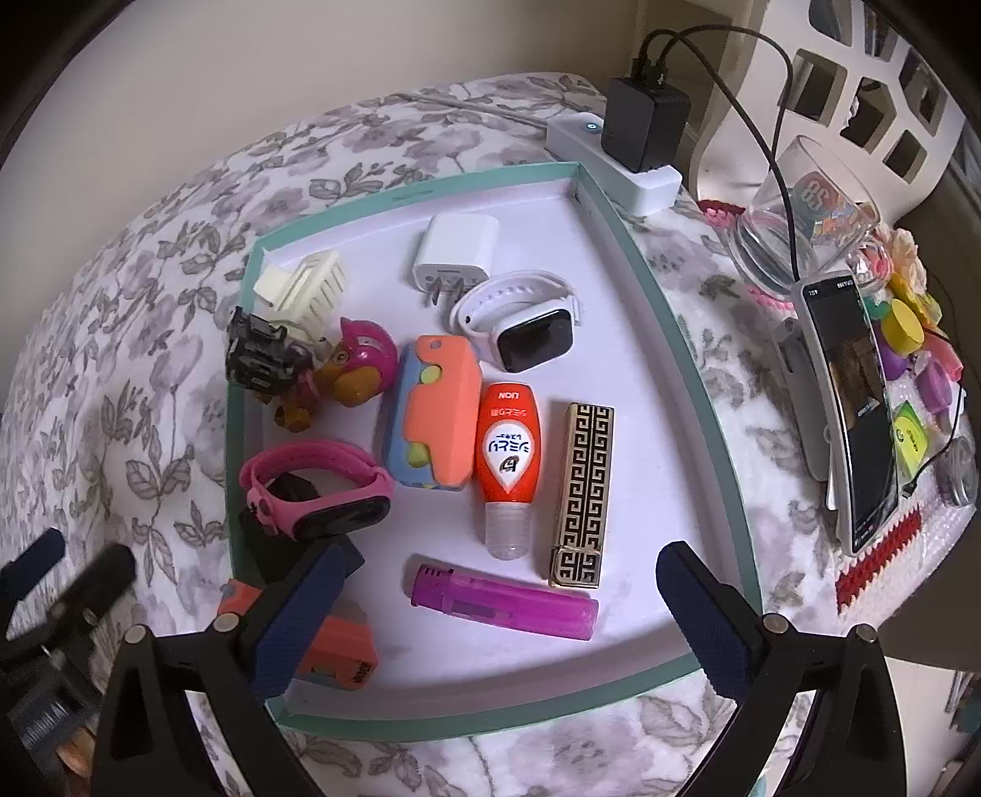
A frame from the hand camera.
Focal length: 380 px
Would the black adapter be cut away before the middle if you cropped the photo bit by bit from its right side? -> yes
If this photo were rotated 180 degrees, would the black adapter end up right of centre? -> no
